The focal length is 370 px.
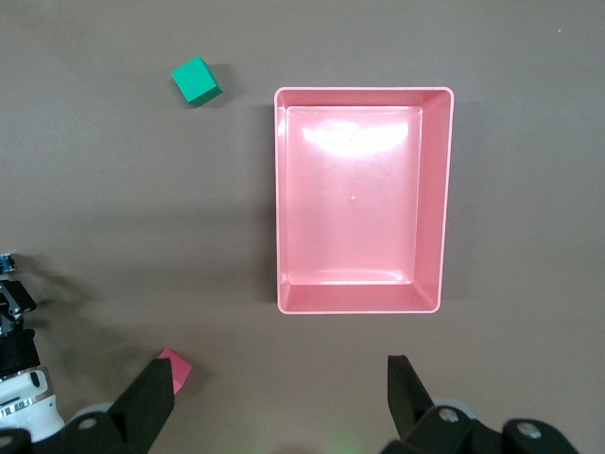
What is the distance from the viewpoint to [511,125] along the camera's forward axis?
0.586 meters

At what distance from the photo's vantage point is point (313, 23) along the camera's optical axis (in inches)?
21.95

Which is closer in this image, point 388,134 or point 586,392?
point 388,134

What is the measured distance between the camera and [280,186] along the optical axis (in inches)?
20.43

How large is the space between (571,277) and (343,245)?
40.7 centimetres

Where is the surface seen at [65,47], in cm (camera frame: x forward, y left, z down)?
(56.4, 37.2, -28.1)

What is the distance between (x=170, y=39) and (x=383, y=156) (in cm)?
38.1

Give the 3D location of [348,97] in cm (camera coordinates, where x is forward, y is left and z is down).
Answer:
(53.0, -6.4, -19.0)

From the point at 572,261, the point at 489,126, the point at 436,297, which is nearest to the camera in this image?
the point at 436,297

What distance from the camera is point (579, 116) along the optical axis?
1.914 feet

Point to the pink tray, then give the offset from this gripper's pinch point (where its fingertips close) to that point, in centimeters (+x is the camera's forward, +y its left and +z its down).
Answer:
[444,198], offset (34.8, -20.7, -10.2)

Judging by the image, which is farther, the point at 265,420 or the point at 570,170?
the point at 265,420

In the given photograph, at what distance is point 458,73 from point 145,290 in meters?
0.635

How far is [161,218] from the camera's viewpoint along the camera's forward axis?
24.29 inches

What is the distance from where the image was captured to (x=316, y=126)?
0.586 m

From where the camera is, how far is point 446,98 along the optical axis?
1.622 ft

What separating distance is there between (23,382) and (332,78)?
0.615 metres

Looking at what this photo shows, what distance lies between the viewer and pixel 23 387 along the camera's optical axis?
1.587 ft
